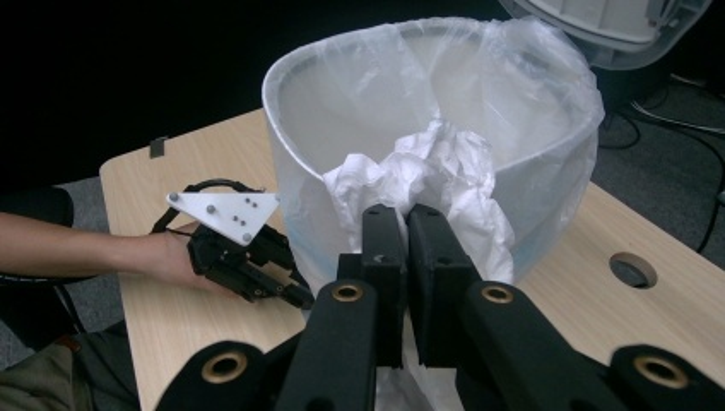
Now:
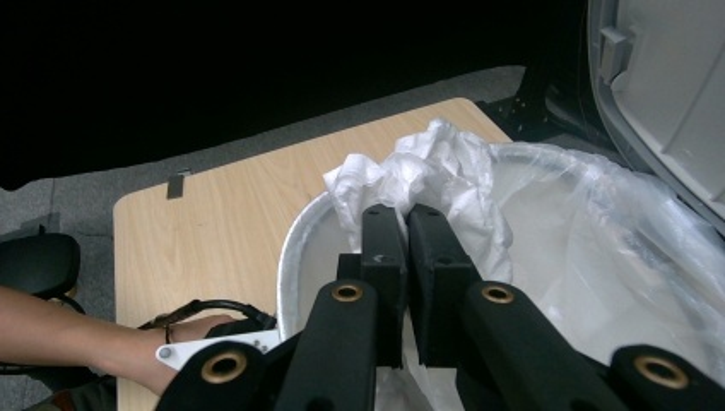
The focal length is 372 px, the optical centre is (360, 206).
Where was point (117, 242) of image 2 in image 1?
[106, 195]
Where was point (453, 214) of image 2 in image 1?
moved
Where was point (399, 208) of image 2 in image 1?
moved
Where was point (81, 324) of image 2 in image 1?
[87, 232]
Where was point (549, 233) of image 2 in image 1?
[471, 90]
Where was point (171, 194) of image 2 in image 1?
[154, 154]
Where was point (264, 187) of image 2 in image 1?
[239, 141]
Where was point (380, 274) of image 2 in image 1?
on the gripper
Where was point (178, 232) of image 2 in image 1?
[164, 181]
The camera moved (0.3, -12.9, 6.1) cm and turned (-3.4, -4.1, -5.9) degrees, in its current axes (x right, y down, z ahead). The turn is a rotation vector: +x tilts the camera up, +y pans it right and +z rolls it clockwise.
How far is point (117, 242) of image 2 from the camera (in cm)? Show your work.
Match in image 1: (106, 195)
Lens distortion: small
Without the rotation = (106, 195) rotated by (3.4, 4.1, 5.9) degrees = (145, 150)
Disparity in y = 150 - 242 = -92 px
Pixels from centre = 150 - 206 = -56 px
Depth = (focal length * move down - pixels from centre * move ahead) / disparity = (372 * (-12.9) - (-56) * 6.1) / (-92) = (-4798.8 - (-341.6)) / (-92) = -4457.2 / (-92) = 48.4 cm
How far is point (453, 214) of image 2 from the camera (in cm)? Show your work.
Match in image 1: it moved, so can't triangulate
Estimated depth ~ 12.2 cm
